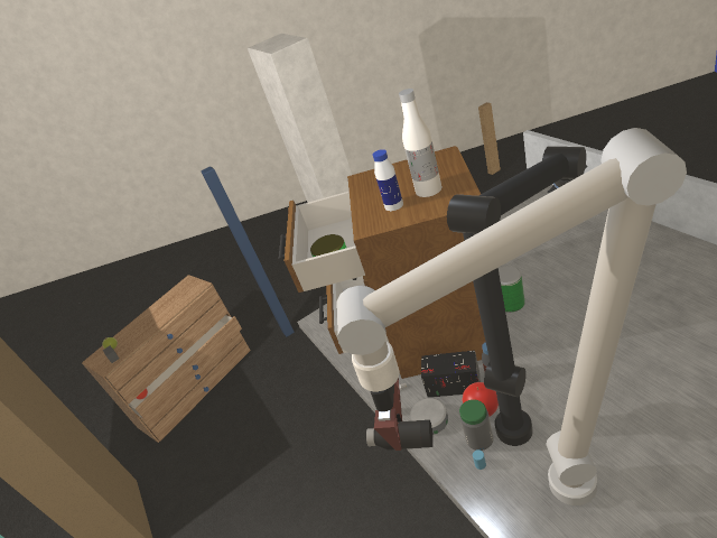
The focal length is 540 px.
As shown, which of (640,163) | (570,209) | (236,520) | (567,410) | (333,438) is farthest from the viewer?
(333,438)

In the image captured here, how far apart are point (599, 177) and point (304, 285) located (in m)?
0.73

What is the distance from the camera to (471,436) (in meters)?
1.16

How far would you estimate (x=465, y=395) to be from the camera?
1238mm

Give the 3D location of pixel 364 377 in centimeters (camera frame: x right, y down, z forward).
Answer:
(1.0, 16.3, 82.0)

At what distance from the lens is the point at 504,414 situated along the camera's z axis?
114.1 cm

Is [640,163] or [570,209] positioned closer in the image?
[640,163]

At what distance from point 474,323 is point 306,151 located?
4.906ft

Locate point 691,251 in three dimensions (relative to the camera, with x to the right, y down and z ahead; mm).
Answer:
(910, -47, 1476)

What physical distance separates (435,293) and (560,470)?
498 millimetres

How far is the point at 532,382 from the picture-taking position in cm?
129.1

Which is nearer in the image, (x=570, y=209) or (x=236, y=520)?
(x=570, y=209)

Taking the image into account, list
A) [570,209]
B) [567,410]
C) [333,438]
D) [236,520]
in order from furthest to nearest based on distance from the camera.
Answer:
[333,438]
[236,520]
[567,410]
[570,209]

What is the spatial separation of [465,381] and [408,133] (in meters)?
0.59

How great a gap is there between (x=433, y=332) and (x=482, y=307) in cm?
37.3

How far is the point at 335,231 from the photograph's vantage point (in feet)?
4.60

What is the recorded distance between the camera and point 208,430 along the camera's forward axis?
2712 millimetres

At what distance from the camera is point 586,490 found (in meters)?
1.03

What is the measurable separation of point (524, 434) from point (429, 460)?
21.6 centimetres

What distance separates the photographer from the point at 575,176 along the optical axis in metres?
1.00

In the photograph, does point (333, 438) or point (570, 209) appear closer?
point (570, 209)

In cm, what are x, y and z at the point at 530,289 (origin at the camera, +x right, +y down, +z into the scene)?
(48.7, 5.9, 153.5)

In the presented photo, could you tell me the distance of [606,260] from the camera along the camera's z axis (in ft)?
2.40
